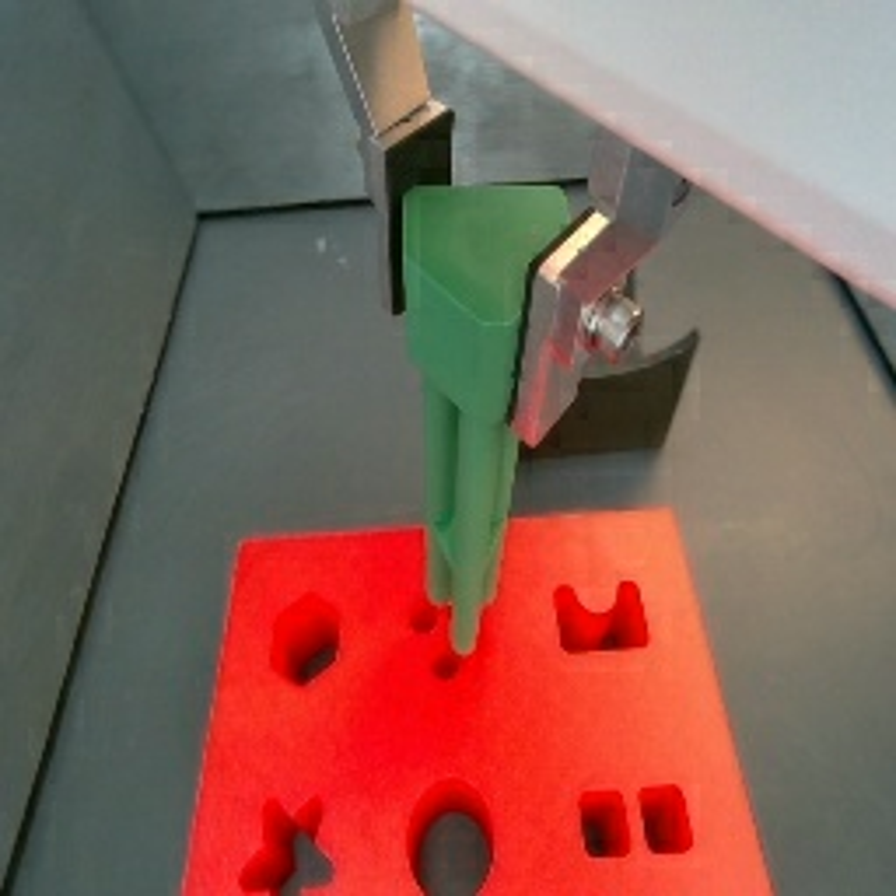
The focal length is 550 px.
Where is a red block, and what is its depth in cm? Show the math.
Pixel: (586, 733)
Endpoints: (215, 703), (719, 703)
Apparent size = 719 - 215 = 504 px
True size ≈ 22.6 cm
Distance = focal length * true size / apparent size = 550 * 22.6 / 504 = 24.7 cm
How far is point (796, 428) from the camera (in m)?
0.367
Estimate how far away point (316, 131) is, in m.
0.480
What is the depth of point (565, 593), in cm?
27.1
